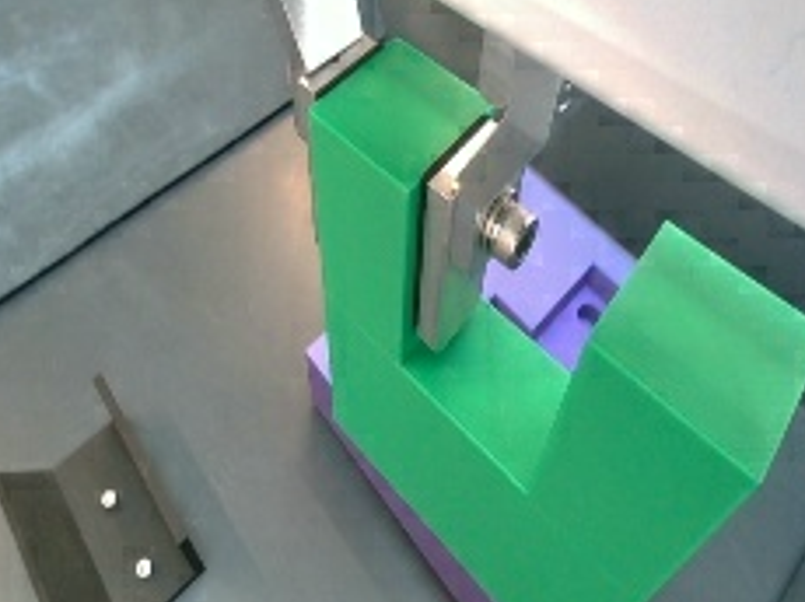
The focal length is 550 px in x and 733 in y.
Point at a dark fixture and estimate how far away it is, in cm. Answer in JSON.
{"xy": [103, 544], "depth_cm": 37.7}
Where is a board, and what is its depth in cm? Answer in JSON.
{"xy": [575, 281], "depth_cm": 41.2}
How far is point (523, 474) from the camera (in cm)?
13.3
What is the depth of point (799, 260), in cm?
39.2
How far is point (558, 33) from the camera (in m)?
0.069
